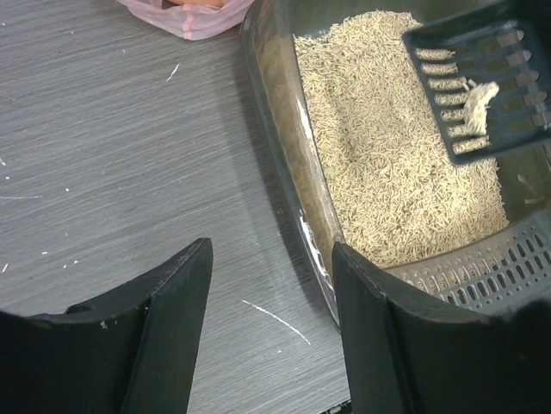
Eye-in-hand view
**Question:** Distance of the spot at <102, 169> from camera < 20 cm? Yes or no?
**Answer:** no

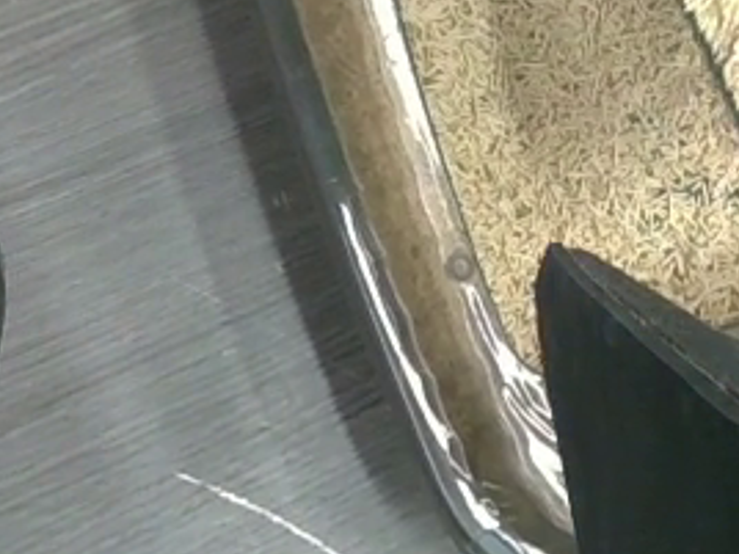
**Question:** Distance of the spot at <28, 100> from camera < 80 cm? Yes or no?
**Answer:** yes

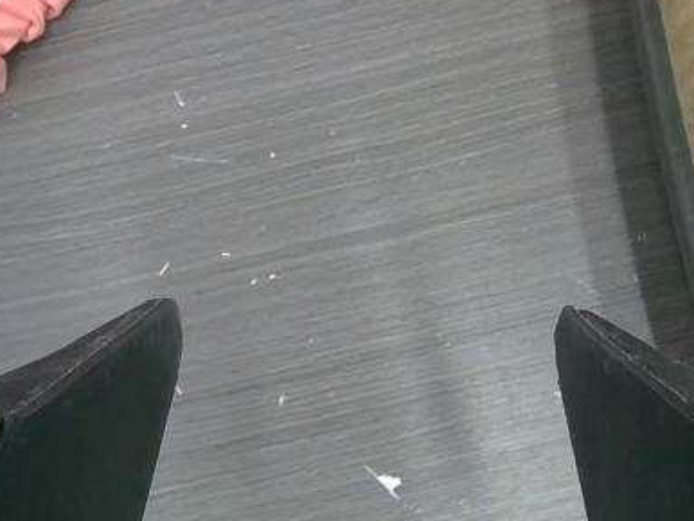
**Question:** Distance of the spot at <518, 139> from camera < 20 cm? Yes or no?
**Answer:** no

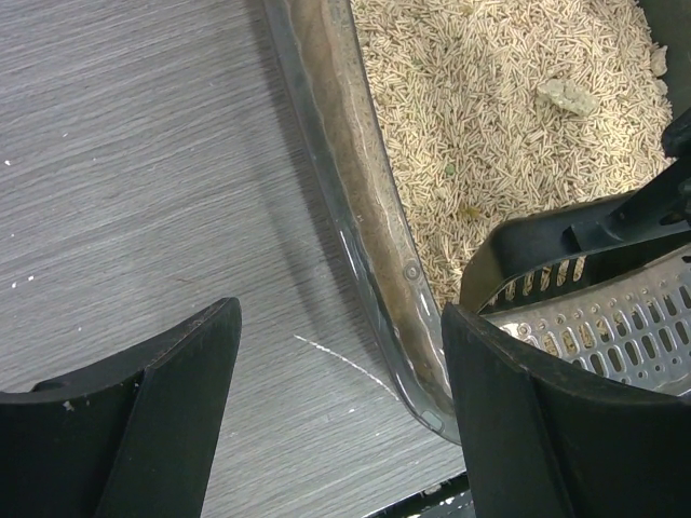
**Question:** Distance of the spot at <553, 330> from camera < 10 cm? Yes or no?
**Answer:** no

